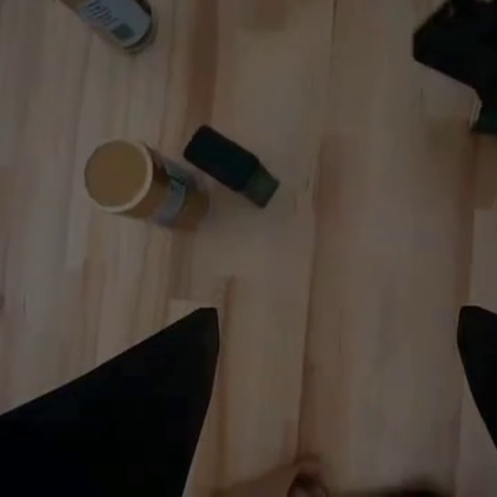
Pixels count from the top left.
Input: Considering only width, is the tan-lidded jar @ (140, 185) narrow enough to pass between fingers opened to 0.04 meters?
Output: No
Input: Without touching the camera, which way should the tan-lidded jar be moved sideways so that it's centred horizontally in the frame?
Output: right
